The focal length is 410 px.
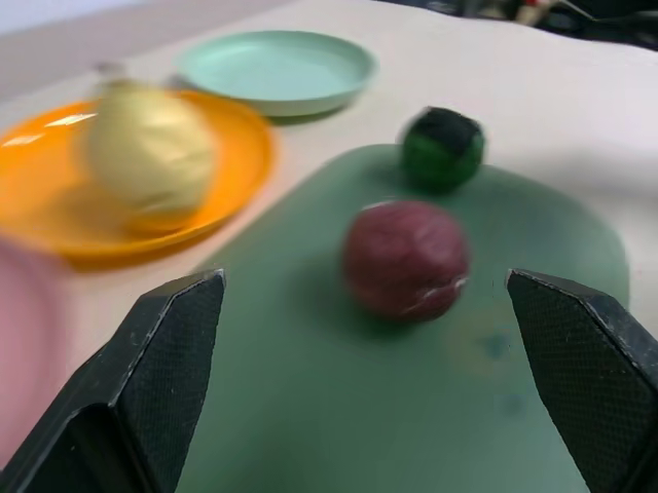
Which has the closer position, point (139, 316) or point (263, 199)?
point (139, 316)

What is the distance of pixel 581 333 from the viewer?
0.239 ft

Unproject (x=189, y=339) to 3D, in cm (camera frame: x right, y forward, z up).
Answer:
(-2.7, 7.8, -1.7)

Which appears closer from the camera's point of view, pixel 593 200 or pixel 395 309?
pixel 395 309

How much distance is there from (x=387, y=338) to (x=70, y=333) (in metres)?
0.15

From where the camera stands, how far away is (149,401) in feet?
0.21

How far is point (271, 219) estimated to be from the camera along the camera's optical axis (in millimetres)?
258

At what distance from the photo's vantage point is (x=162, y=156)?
208mm

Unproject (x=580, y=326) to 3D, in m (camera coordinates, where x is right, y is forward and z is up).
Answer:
(0.046, 0.073, -0.014)

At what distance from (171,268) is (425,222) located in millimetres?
140

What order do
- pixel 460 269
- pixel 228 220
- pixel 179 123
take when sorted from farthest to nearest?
pixel 228 220, pixel 179 123, pixel 460 269

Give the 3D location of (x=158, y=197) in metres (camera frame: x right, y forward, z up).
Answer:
(-0.090, 0.215, 0.027)

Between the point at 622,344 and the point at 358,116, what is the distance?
1.108 ft

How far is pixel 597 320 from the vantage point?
0.226ft

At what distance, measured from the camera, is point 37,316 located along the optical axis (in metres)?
0.19

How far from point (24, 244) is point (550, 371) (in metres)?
0.23

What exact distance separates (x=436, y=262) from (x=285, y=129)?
0.23m

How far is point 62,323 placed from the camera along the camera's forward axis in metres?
0.18

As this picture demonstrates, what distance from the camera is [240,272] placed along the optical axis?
22.4 cm

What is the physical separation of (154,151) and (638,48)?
26.30 inches

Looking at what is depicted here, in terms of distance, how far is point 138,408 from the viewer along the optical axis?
0.197 feet

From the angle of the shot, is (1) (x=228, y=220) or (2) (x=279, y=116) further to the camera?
(2) (x=279, y=116)

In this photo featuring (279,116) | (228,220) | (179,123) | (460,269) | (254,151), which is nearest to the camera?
(460,269)
